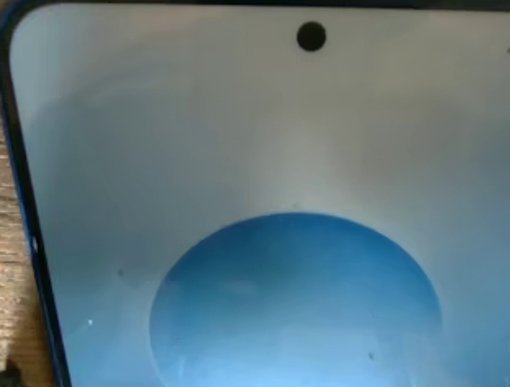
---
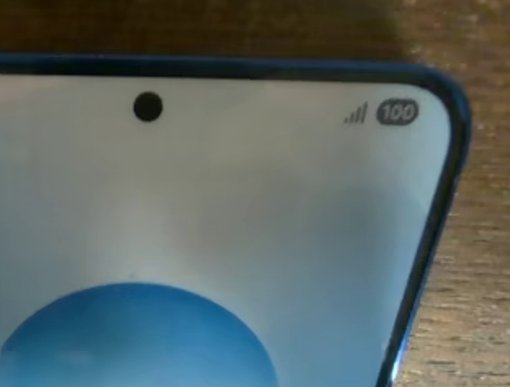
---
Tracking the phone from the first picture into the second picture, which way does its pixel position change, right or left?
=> Left.
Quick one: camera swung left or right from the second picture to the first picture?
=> Left.
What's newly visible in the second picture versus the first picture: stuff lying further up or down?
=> Up.
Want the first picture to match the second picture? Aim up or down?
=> Up.
